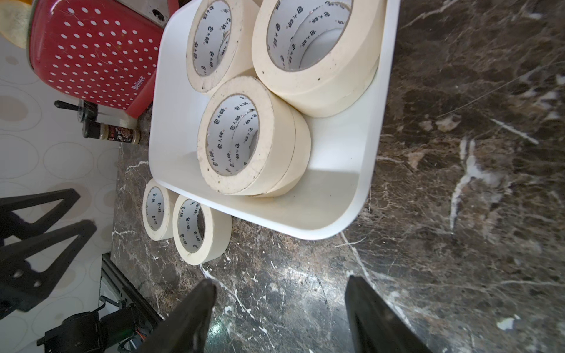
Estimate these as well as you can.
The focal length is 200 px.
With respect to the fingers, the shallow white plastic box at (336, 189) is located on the right.
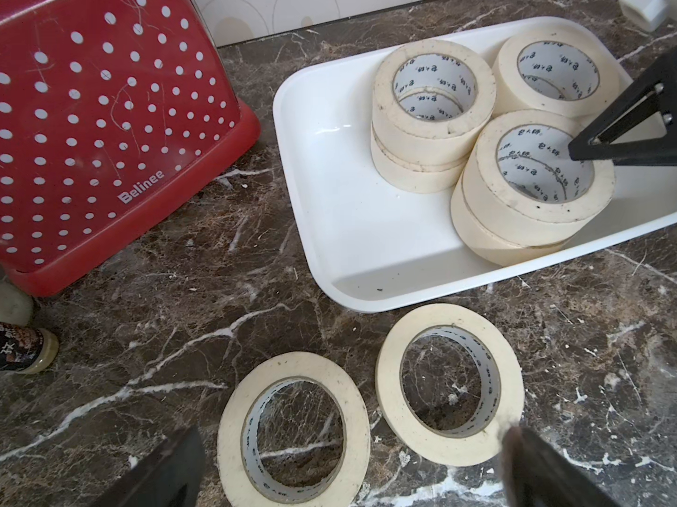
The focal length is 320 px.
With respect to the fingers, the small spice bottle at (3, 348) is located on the left.
